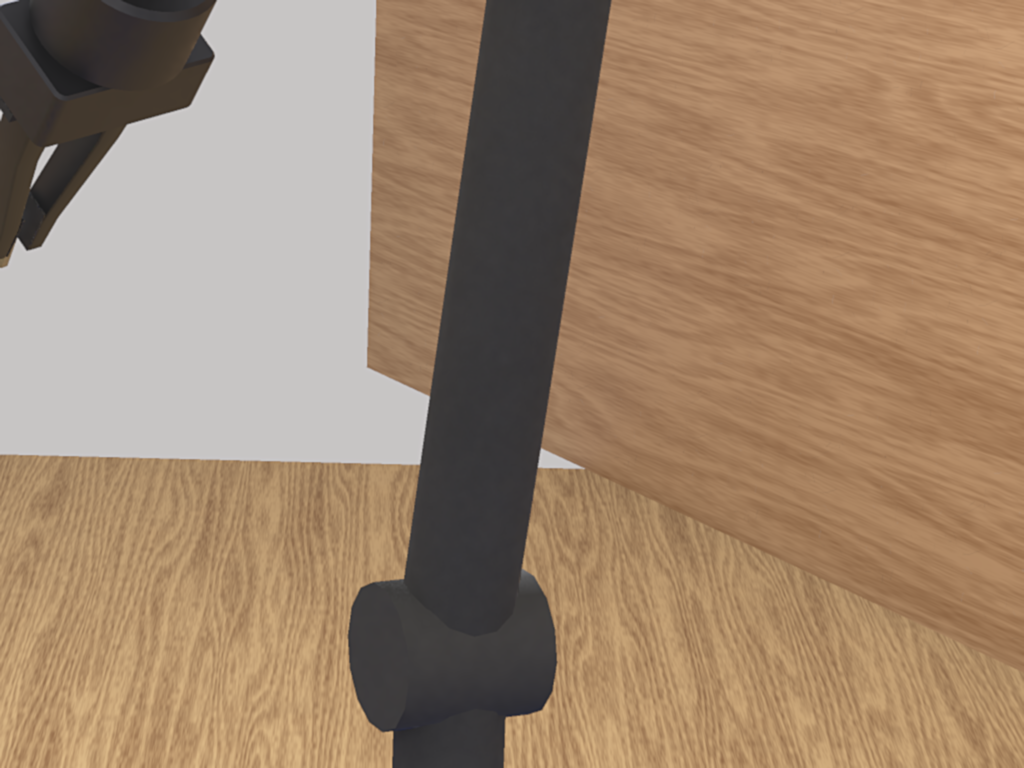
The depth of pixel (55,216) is 5.7 feet.
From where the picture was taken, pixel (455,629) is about 4.3 feet away.
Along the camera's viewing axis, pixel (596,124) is 19.1 feet out.
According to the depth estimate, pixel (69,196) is 5.7 feet from the camera.
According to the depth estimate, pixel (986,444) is 16.4 feet from the camera.
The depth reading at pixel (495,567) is 4.2 feet.
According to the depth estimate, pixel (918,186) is 16.7 feet from the camera.
